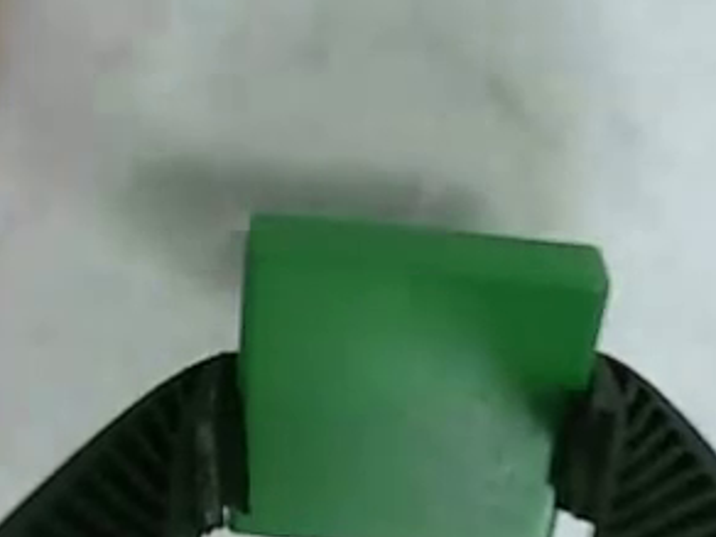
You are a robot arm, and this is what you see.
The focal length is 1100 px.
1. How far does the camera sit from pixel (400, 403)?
11.9 centimeters
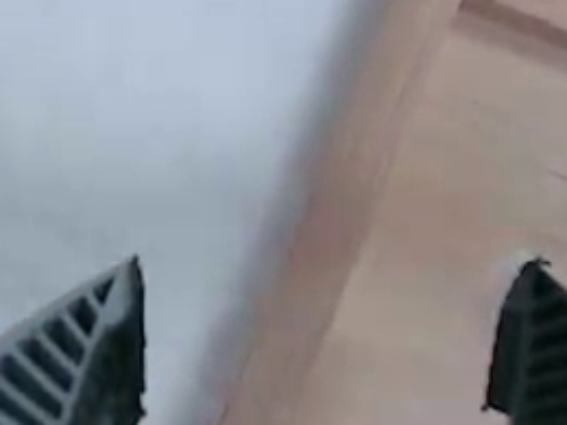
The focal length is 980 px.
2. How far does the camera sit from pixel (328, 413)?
15.5 centimeters
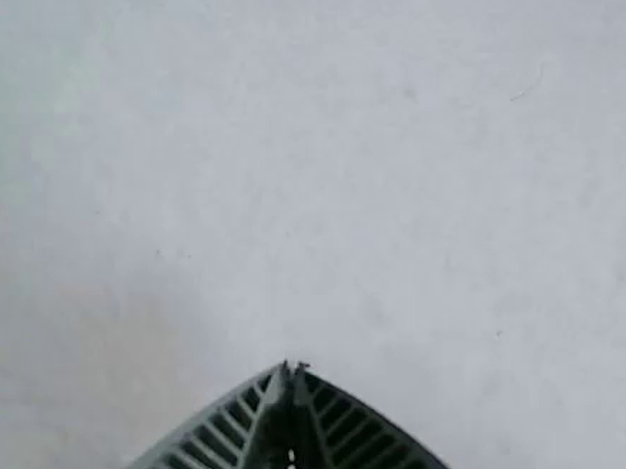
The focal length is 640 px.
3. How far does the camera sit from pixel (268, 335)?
18.2 centimeters
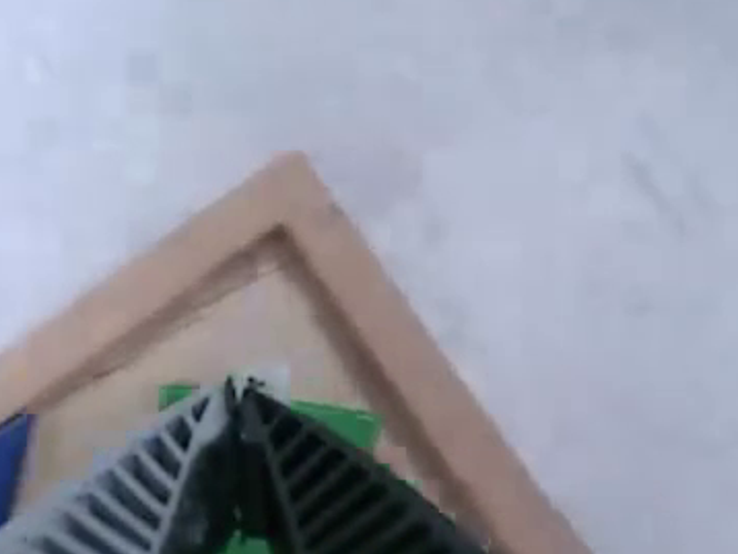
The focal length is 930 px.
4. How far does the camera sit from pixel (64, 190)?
16.7 centimeters
